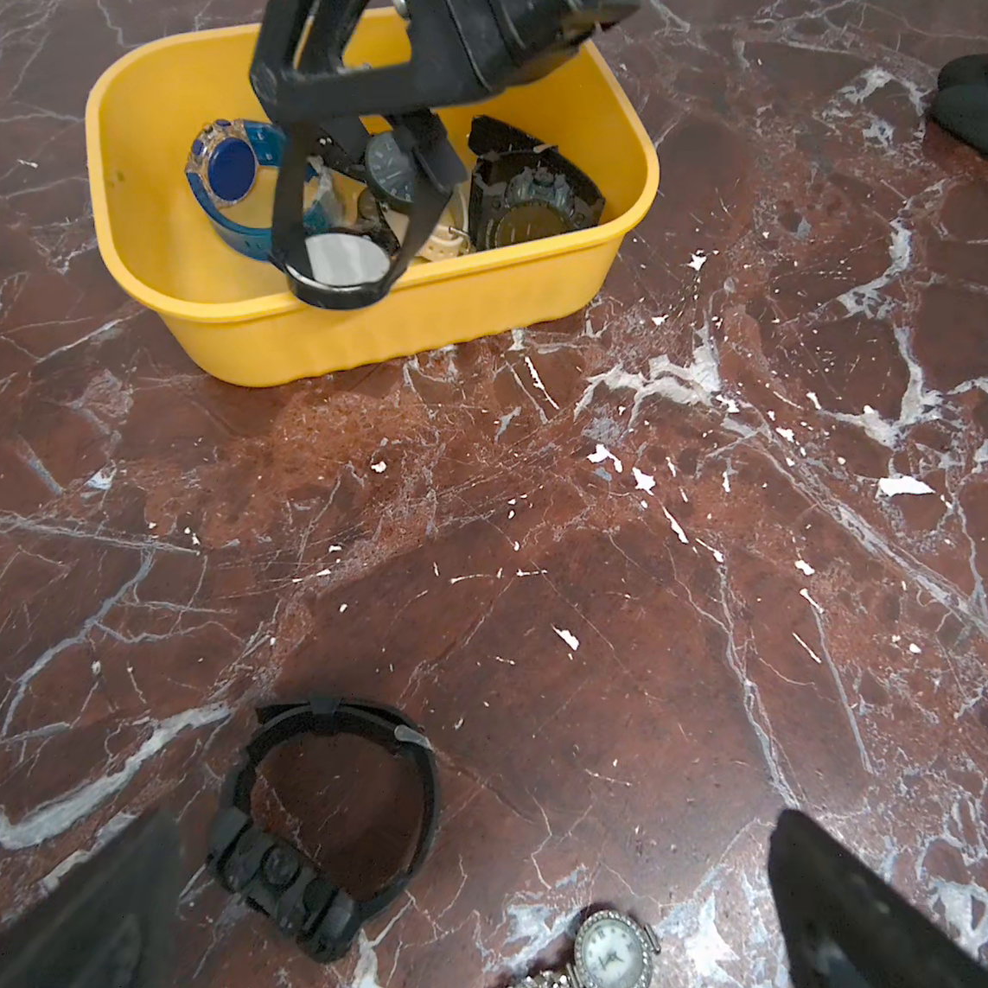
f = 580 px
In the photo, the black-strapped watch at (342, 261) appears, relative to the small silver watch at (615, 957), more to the left.
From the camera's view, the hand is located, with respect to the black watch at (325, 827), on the right.
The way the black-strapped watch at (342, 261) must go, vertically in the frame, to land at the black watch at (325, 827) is down.
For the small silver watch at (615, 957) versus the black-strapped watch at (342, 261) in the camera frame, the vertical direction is down.
